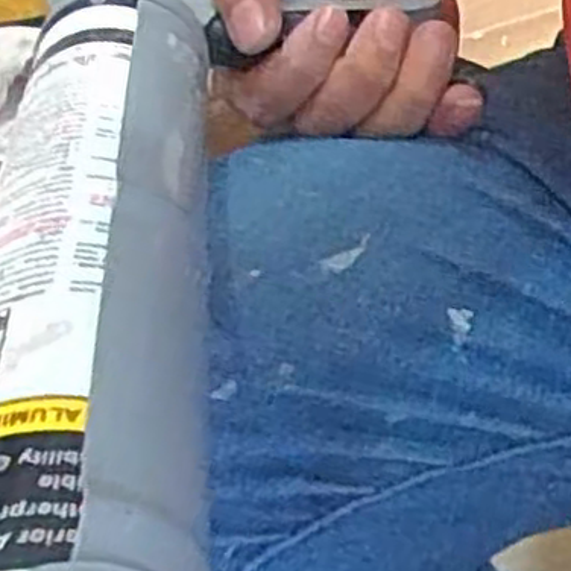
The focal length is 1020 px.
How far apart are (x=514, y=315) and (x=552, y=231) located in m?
0.033

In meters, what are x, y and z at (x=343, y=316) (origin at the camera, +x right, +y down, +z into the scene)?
(0.018, 0.009, 0.302)

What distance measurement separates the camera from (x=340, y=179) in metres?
0.327

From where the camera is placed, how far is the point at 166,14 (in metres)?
0.321

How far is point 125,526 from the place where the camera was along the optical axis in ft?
0.547

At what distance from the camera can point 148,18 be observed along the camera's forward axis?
0.312 m

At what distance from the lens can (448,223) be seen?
0.325 meters

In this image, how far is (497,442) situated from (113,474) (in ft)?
0.590

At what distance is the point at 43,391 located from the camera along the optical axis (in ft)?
0.618

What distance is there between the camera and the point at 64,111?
0.867 ft

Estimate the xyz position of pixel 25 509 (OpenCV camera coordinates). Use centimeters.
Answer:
(-3.9, 3.3, 16.7)

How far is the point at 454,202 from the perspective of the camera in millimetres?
330

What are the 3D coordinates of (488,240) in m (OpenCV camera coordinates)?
(0.066, -0.014, 0.327)

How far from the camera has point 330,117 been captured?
0.354 m

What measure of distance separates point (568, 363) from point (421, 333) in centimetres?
5.6
